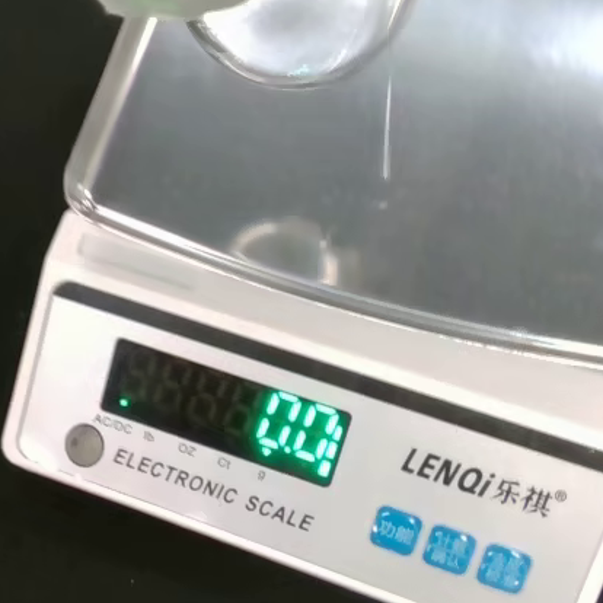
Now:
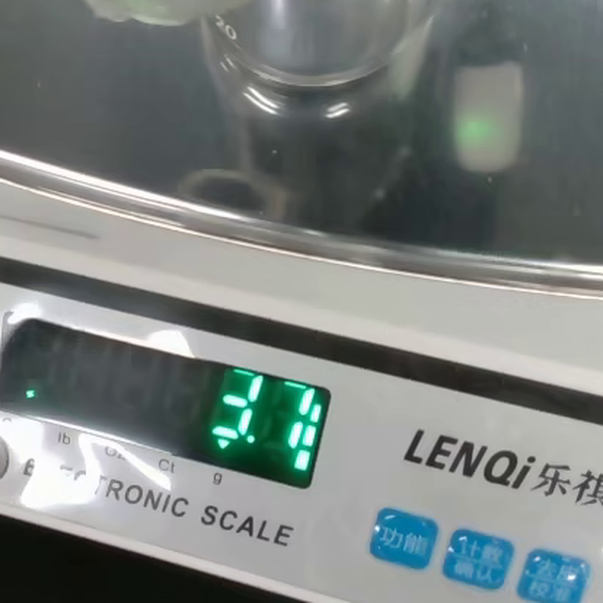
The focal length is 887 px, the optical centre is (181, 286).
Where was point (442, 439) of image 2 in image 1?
[429, 456]
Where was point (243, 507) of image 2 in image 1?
[278, 499]
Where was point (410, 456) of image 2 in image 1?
[405, 468]
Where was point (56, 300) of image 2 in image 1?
[155, 332]
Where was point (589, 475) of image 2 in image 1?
[532, 490]
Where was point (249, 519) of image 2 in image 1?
[282, 508]
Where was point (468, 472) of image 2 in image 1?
[446, 482]
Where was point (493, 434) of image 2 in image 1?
[466, 455]
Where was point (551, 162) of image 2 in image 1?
[516, 265]
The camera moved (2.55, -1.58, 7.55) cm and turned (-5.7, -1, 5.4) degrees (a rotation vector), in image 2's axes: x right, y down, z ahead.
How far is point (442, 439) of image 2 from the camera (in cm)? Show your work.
Same point in image 1: (429, 456)
Lens distortion: small
Corrected for the turn = (429, 456) rotated by (5.7, 1, -5.4) degrees = (453, 342)
Disparity in y = 342 − 439 = -97 px
Pixels from centre = 342 − 286 = 56 px
Depth = (focal length × move down − pixels from centre × move ahead) / disparity = (887 × (-1.58) − 56 × 7.55) / (-97) = (-1401.46 − 422.8) / (-97) = -1824.26 / (-97) = 18.8 cm
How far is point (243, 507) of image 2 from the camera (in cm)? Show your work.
Same point in image 1: (278, 499)
Lens distortion: small
Corrected for the turn = (278, 499) rotated by (5.7, 1, -5.4) degrees = (307, 397)
Disparity in y = 397 − 507 = -110 px
Pixels from centre = 397 − 286 = 111 px
Depth = (focal length × move down − pixels from centre × move ahead) / disparity = (887 × (-1.58) − 111 × 7.55) / (-110) = (-1401.46 − 838.05) / (-110) = -2239.51 / (-110) = 20.4 cm
